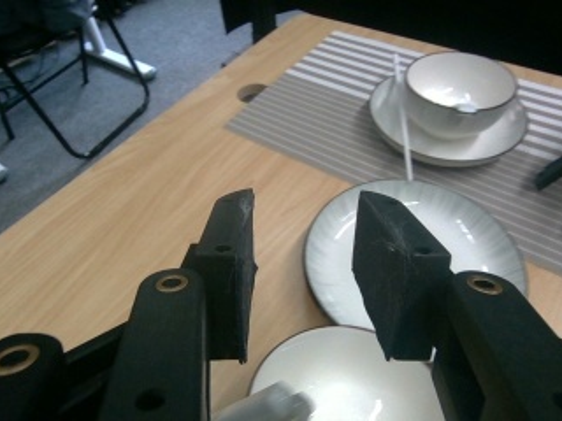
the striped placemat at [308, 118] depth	20.0 inches
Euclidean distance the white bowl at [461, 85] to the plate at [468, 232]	8.0 inches
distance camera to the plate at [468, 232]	13.9 inches
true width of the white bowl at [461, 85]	4.4 inches
